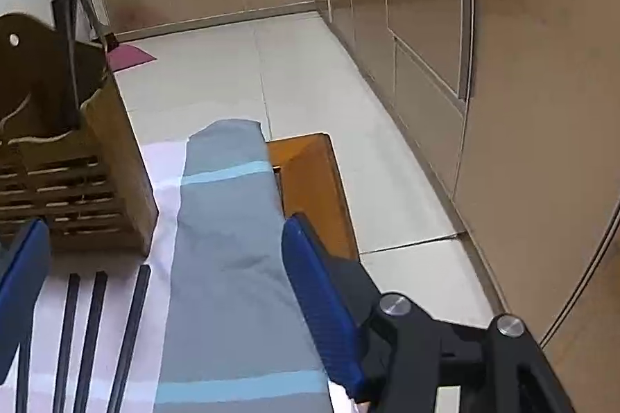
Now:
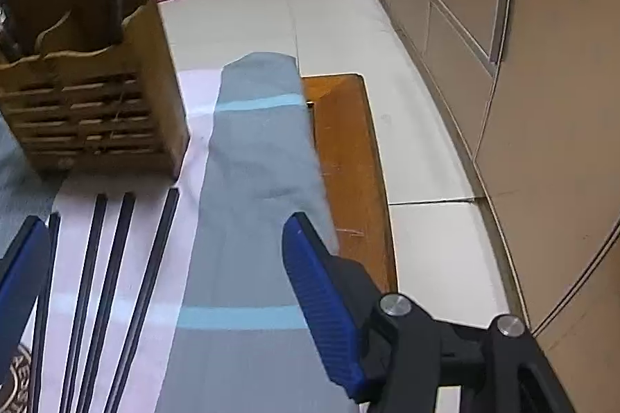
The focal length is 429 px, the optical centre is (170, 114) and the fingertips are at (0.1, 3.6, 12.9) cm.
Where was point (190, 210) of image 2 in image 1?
[162, 286]
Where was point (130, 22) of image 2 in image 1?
[88, 106]
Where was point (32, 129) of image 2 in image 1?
[1, 212]
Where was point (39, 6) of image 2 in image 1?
[1, 89]
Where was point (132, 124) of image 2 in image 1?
[98, 205]
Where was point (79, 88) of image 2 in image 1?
[43, 172]
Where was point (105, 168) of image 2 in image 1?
[75, 248]
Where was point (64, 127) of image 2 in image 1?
[32, 209]
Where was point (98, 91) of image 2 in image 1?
[62, 175]
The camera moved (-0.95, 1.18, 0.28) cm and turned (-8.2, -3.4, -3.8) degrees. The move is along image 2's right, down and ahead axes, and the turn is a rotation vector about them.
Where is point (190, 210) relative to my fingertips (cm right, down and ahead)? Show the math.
Match in image 1: (162, 286)
Lens distortion: too large to triangulate
Depth ≈ 30.8 cm
Right of the camera ≈ 1.5 cm
Down from the camera ≈ 7.1 cm
From the fingertips = (right, down, depth) − fingertips = (1.5, 7.1, 30.8) − (0.1, 3.6, 12.9) = (1.4, 3.5, 17.9) cm
Between the fingers? no
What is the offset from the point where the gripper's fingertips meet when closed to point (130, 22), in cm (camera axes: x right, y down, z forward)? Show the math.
Match in image 1: (88, 106)
Lens distortion: too large to triangulate
Depth ≈ 26.8 cm
Right of the camera ≈ -2.5 cm
Down from the camera ≈ -5.9 cm
From the fingertips = (right, down, depth) − fingertips = (-2.5, -5.9, 26.8) − (0.1, 3.6, 12.9) = (-2.6, -9.5, 13.9) cm
Between the fingers? no
